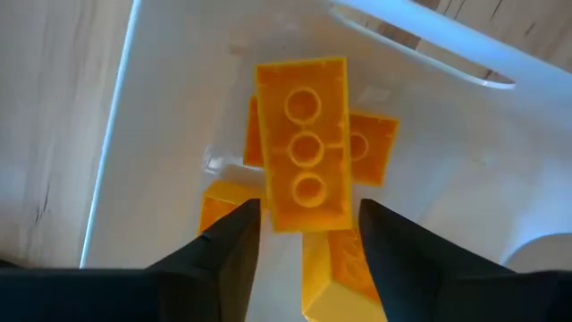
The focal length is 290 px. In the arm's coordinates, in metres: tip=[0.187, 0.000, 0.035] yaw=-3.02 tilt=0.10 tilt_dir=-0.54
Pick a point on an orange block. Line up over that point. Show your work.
Orange block: at (302, 86)
Spot straight below the gripper: (314, 214)
Offset right in the image ≈ -0.005 m
Offset up in the image ≈ 0.046 m
Image right, in the arm's axes = (cos(yaw), sin(yaw)) = (cos(-3.02), sin(-3.02)) = (-0.993, -0.121)
Image up, in the arm's axes = (-sin(yaw), cos(yaw)) = (0.121, -0.993)
Move = offset right × image right + offset up × image up = -0.005 × (-0.993, -0.121) + 0.046 × (0.121, -0.993) = (0.011, -0.045) m
New position = tip + move = (0.187, 0.000) + (0.011, -0.045) = (0.198, -0.045) m
Distance to move = √(0.011² + (-0.045)²) = 0.046 m
Lined up before moving (within 0.02 m)? 0.046 ≥ 0.02, so no
